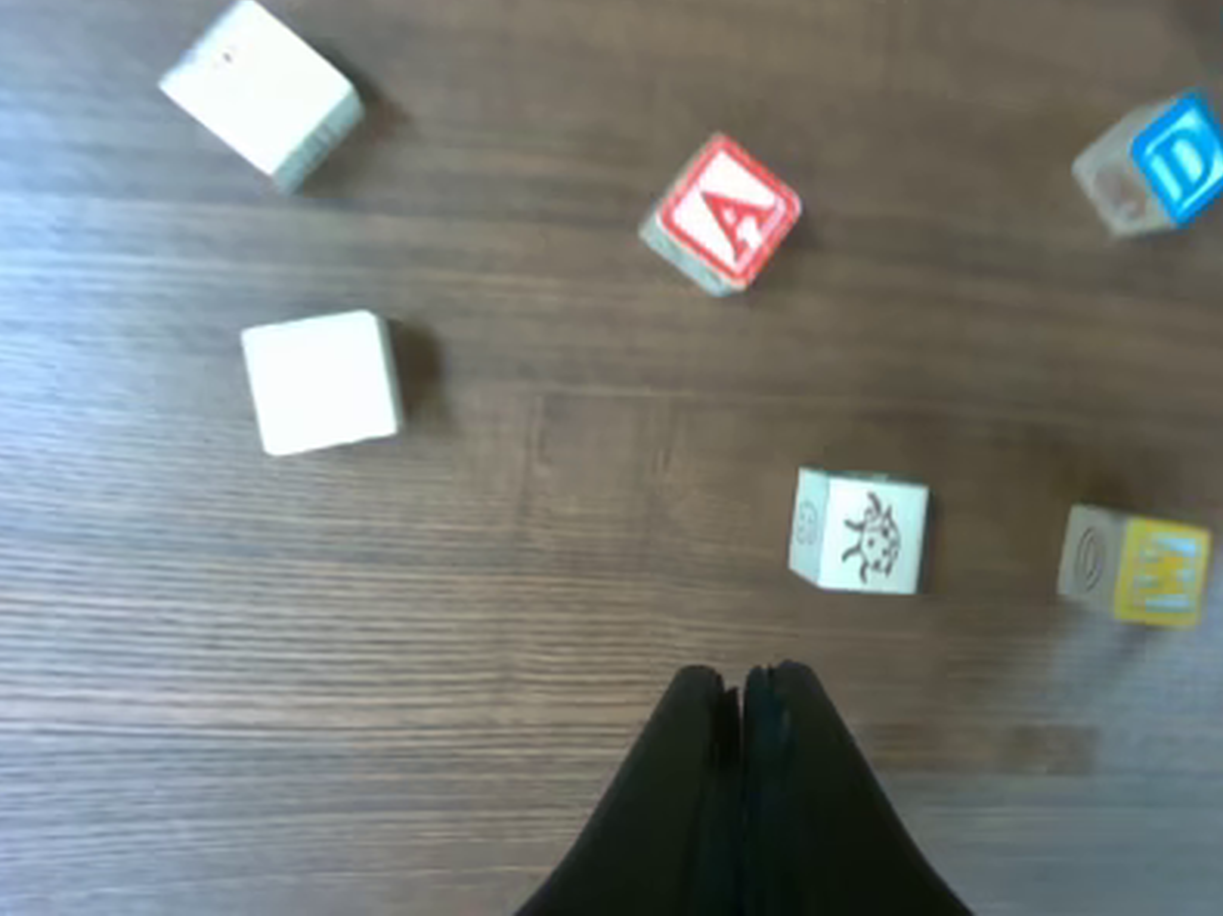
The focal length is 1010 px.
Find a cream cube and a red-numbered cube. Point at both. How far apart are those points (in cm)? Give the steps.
Cream cube: at (258, 85), depth: about 23.8 cm
Red-numbered cube: at (719, 224), depth: about 26.5 cm
Difference in the image plane: about 11.3 cm
Depth difference = 26.5 - 23.8 = 2.7 cm
Distance = sqrt(difference in the image plane^2 + depth difference^2) = sqrt(11.3^2 + 2.7^2) = 11.6 cm
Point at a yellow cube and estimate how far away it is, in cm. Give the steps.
Location: (1137, 558)
Edge pixels: (1062, 555), (1205, 583)
Size in pixels = sqrt((1205 - 1062)^2 + (583 - 555)^2) = 146 px
Real size: about 4.2 cm
Distance from the camera = focal length * real size / size in pixels = 1010 * 4.2 / 146 = 29.1 cm
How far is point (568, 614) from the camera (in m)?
0.284
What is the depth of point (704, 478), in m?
0.294
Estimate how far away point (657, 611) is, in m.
0.291
